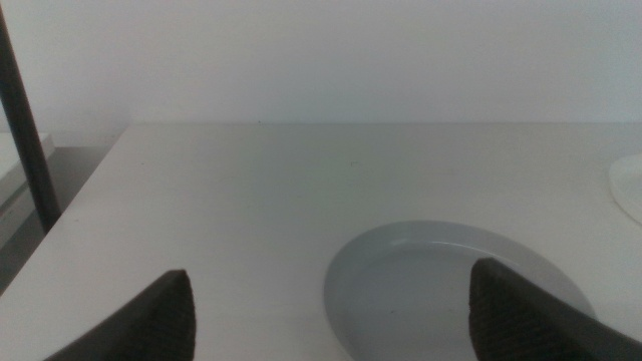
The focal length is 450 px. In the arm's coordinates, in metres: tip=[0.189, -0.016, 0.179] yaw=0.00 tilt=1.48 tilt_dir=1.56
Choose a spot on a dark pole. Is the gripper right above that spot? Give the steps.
Dark pole: pixel (12, 88)
Spot straight below the gripper: below the image
Offset right in the image ≈ -0.243 m
Offset up in the image ≈ 0.266 m
Image right, in the arm's axes = (cos(yaw), sin(yaw)) = (cos(0.00), sin(0.00)) = (1.000, 0.000)
Image up, in the arm's axes = (-sin(yaw), cos(yaw)) = (0.000, 1.000)
Move = offset right · image right + offset up · image up = -0.243 · (1.000, 0.000) + 0.266 · (0.000, 1.000) = (-0.243, 0.266) m
New position = tip + move = (0.189, -0.016) + (-0.243, 0.266) = (-0.054, 0.250) m
Distance to move = √((-0.243)² + 0.266²) = 0.360 m
Lined up (within 0.02 m)? 0.360 ≥ 0.02, so no
